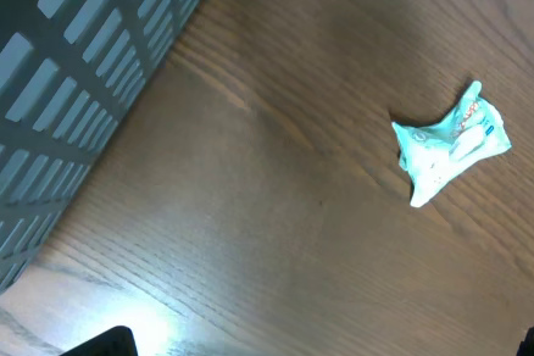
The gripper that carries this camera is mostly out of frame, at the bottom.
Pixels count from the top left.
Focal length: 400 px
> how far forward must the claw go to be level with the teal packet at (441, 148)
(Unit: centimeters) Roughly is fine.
Still 28cm.
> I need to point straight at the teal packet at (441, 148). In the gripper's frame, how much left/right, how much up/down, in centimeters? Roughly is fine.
It's 11cm to the right and 4cm down in the gripper's frame.
